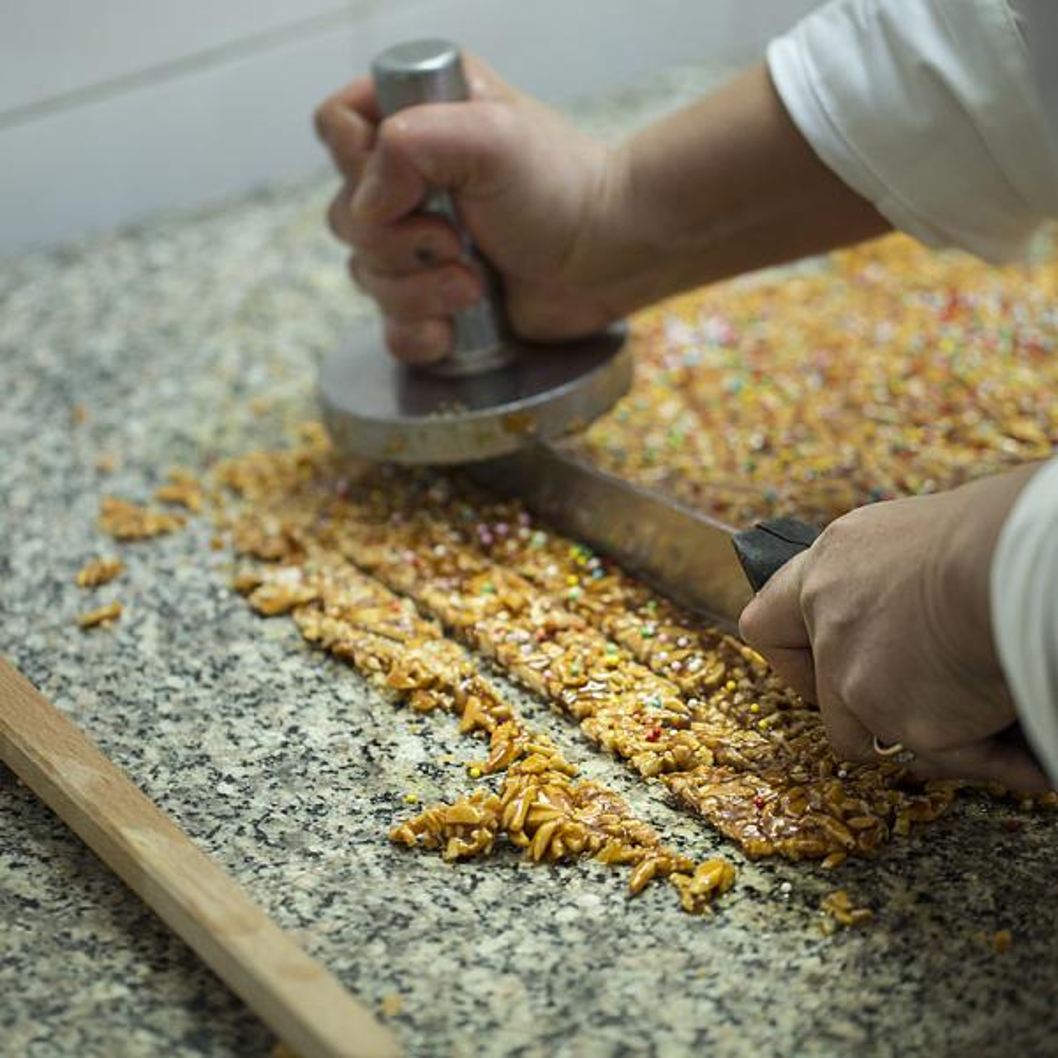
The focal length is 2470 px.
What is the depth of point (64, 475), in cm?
89.6
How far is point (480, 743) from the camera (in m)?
0.73
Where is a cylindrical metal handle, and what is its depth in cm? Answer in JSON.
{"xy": [422, 87], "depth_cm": 81.6}
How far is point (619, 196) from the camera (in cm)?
84.6
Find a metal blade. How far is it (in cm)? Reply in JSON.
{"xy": [630, 526], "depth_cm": 80.0}
